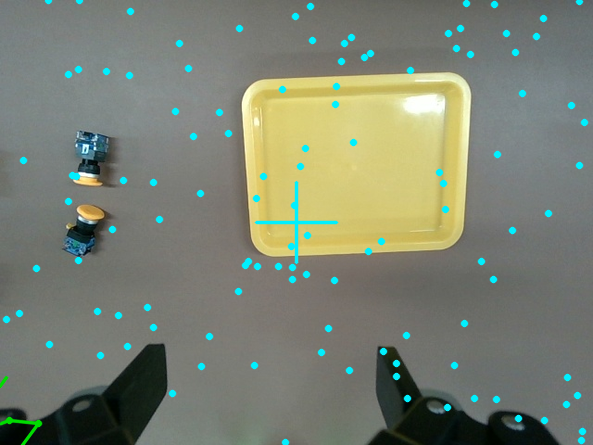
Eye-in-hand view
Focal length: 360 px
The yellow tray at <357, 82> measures 0.34 metres across.
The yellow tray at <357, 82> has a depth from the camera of 0.52 metres.
